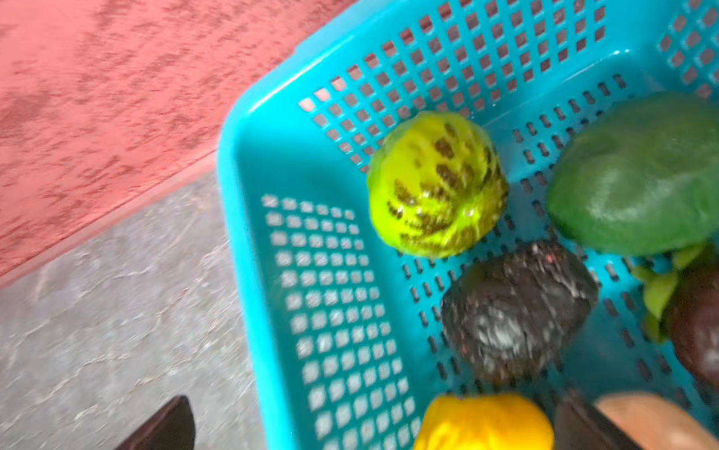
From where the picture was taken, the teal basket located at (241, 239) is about 18.5cm away.
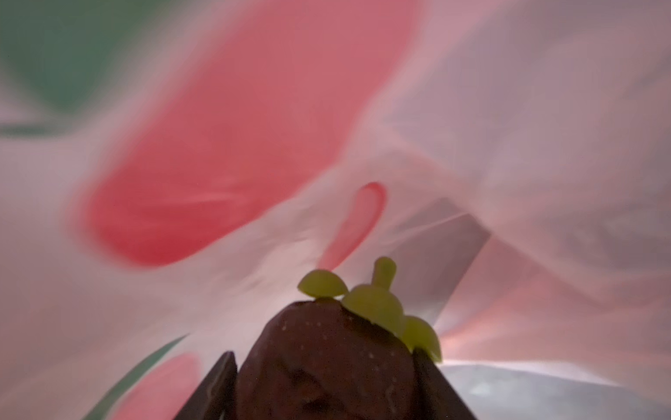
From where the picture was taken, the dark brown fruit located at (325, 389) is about 8.2cm away.
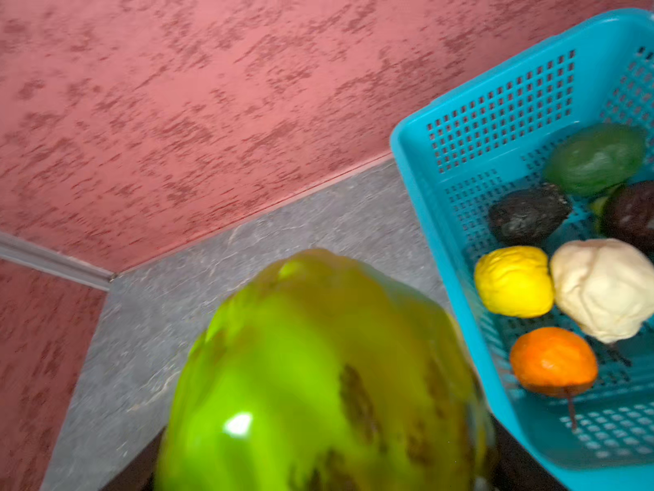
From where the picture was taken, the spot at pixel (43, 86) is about 35.6cm away.
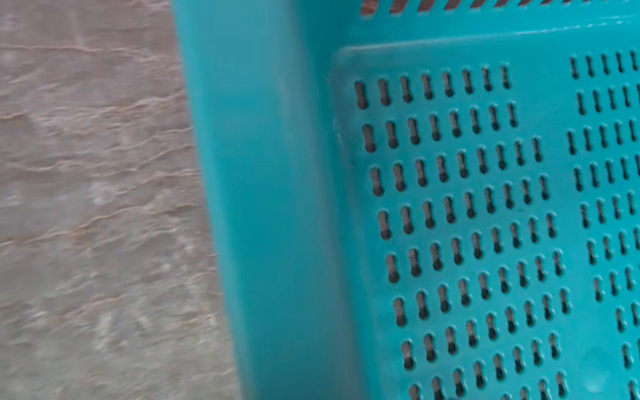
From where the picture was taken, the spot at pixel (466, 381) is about 13.9cm away.
